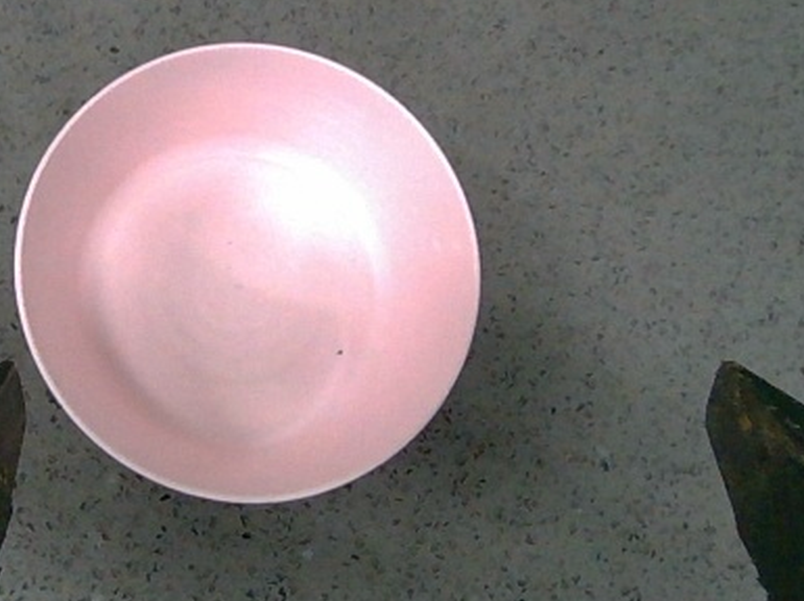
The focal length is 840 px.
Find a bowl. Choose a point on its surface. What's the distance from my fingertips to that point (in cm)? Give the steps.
Where the fingertips would meet: at (348, 384), depth ≈ 10.0 cm
Bowl: at (241, 272), depth ≈ 25.7 cm
Ahead = object depth - fingertip depth = 25.7 - 10.0 = 15.7 cm
Right of the fingertips ≈ -2.1 cm
Down from the fingertips ≈ 0.0 cm
Distance = sqrt(ahead^2 + right^2 + down^2) = sqrt(15.7^2 + (-2.1)^2 + 0.0^2) = 15.8 cm
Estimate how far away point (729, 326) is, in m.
0.28
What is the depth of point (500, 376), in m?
0.26
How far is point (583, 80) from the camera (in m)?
0.30
